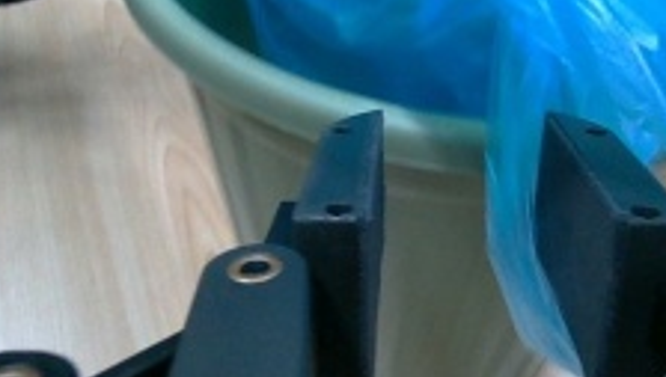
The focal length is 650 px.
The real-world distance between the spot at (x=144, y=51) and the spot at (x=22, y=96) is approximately 8.5 centimeters.
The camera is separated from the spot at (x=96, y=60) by 47.0 centimeters.
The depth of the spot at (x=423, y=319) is 22.0 centimeters.
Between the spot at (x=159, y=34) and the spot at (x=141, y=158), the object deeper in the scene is the spot at (x=141, y=158).
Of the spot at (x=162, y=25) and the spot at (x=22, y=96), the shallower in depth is the spot at (x=162, y=25).
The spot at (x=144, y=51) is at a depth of 47.8 centimeters.
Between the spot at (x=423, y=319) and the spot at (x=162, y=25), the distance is 12.5 centimeters.
